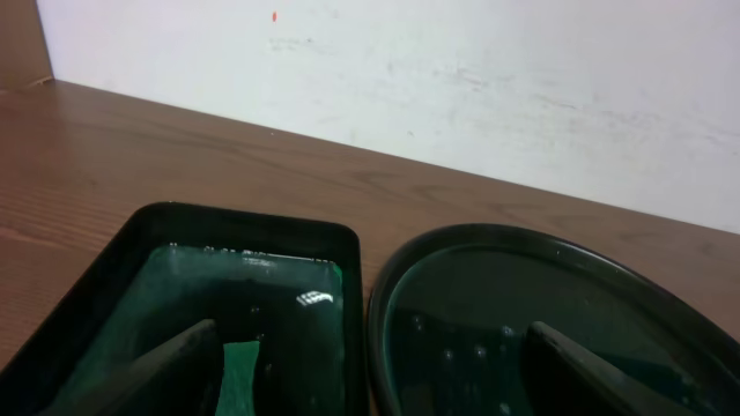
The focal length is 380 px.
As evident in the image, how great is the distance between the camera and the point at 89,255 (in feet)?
1.027

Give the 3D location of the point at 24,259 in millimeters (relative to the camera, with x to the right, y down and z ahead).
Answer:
(-278, 41, 297)

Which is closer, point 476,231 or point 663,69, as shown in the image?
point 476,231

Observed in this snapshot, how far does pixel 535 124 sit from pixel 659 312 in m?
0.307

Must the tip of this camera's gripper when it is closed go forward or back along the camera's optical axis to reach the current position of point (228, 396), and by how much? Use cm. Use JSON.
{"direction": "forward", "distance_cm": 13.8}

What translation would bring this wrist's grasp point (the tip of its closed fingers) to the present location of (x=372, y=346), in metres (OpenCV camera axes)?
(0.001, 0.068, 0.180)

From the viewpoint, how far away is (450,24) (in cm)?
51.4

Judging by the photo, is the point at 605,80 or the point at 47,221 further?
the point at 605,80

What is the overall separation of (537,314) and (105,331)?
0.352 m

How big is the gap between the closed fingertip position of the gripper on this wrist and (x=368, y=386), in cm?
18.3

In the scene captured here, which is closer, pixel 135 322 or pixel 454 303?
pixel 135 322

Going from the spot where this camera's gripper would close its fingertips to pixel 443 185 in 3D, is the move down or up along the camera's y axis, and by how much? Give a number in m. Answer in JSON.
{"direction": "up", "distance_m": 0.068}

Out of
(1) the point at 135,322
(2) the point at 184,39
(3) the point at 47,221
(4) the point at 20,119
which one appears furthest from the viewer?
(2) the point at 184,39

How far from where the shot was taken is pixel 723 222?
2.071ft

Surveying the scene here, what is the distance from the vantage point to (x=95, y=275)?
0.829 ft

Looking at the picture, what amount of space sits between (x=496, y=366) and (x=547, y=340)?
239 millimetres

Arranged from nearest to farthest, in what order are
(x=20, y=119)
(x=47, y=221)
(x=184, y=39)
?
(x=47, y=221), (x=20, y=119), (x=184, y=39)

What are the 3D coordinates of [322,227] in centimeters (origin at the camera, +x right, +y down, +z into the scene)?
(-4.7, 1.7, 34.5)

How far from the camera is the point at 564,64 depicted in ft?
1.727

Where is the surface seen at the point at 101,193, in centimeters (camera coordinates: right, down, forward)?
(-28.3, -1.5, 38.7)

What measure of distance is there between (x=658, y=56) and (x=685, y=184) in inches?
8.87

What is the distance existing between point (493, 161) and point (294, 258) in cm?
39.1

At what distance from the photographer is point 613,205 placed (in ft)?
2.069

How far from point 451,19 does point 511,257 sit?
0.329 m

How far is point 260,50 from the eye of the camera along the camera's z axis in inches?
21.95

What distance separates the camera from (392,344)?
291 mm

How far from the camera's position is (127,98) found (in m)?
0.602
